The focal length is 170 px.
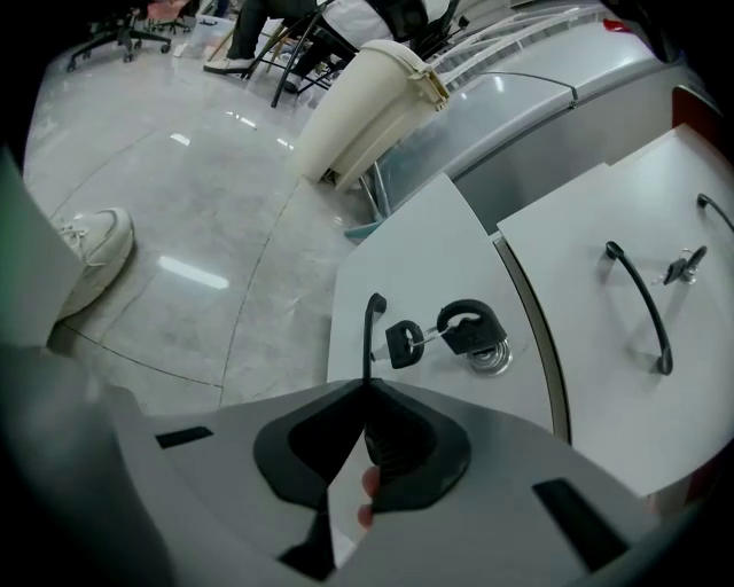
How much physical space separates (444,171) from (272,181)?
412 millimetres

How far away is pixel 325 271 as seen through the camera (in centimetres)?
35.2

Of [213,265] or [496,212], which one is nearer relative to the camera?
[213,265]

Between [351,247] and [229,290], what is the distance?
300 mm

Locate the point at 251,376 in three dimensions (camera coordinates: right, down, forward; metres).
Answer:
(-0.155, 0.111, 0.193)

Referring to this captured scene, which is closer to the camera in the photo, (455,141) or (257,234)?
(257,234)

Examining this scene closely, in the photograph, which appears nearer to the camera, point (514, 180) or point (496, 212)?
point (514, 180)

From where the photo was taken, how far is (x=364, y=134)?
0.355 meters

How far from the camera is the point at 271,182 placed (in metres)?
0.339

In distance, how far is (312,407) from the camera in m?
0.066

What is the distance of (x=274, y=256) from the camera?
286 mm

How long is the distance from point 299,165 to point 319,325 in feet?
1.521

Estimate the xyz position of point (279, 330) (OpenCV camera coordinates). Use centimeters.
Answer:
(-13.5, 5.7, 24.4)

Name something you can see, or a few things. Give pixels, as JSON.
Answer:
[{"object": "white shoe", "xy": [92, 252]}]

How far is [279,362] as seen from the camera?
22.5 cm

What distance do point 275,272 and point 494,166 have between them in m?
0.545

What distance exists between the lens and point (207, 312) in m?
0.181

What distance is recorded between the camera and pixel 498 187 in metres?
0.360
